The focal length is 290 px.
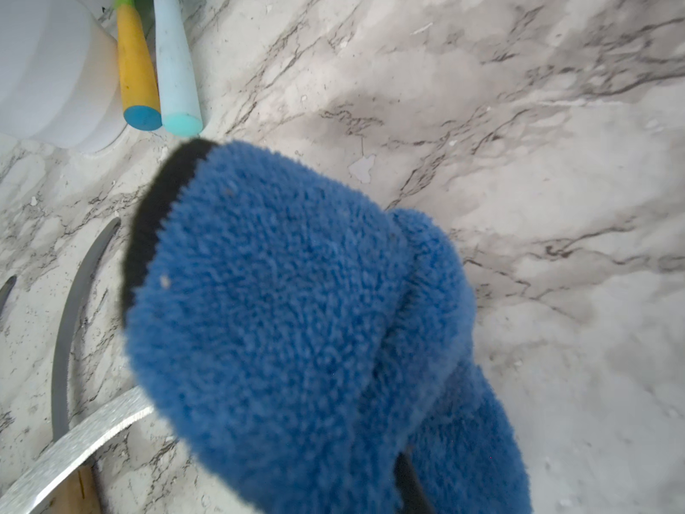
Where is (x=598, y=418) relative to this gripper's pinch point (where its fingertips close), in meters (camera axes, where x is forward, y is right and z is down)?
(0.012, 0.090, 0.006)

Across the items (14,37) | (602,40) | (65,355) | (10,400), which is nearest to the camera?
(602,40)

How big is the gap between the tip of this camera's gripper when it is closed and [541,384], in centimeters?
7.7

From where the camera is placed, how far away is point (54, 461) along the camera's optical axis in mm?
135

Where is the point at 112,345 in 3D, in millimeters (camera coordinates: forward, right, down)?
(207, -166, 59)

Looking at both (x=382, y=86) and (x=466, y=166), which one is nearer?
(x=466, y=166)

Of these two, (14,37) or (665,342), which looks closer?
(665,342)

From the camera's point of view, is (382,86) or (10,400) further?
(10,400)

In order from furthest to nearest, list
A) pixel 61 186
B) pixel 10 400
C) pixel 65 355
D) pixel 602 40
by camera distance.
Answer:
pixel 61 186, pixel 10 400, pixel 65 355, pixel 602 40

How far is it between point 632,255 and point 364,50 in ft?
0.54

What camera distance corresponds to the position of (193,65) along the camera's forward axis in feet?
0.75

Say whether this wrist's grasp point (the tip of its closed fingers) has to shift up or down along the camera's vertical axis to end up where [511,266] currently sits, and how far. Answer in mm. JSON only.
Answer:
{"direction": "up", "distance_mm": 47}

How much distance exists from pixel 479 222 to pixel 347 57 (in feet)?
0.41

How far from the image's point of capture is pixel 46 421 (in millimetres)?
218

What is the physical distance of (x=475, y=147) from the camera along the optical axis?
14.0 centimetres

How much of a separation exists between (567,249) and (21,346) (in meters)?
0.40

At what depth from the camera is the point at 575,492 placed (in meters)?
0.11

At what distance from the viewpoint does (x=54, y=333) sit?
234mm

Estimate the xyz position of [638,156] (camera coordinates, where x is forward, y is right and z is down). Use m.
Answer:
(0.116, 0.120, -0.038)

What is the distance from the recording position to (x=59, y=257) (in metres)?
0.25

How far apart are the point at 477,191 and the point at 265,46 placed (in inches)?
6.91

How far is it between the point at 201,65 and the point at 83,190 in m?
0.15

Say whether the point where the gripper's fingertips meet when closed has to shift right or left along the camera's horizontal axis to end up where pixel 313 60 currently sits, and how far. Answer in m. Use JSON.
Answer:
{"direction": "left", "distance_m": 0.024}

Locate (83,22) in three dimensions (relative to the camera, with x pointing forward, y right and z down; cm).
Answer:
(20.2, -18.4, -15.5)

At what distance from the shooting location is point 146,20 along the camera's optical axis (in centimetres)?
25.1

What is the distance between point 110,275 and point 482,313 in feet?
0.85

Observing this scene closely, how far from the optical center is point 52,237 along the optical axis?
0.26m
